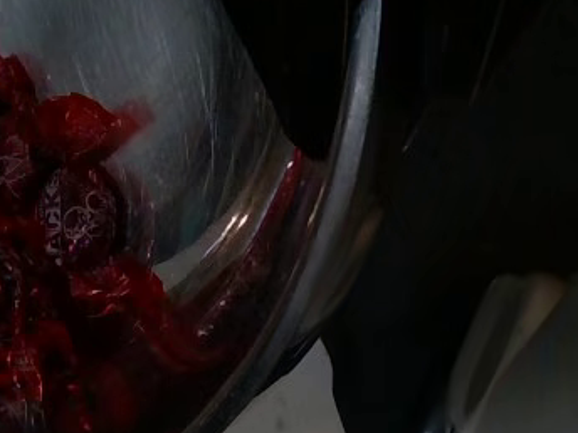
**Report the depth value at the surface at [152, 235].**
5.7 inches

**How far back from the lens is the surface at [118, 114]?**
5.9 inches

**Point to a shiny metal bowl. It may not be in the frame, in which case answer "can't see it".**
[192, 96]

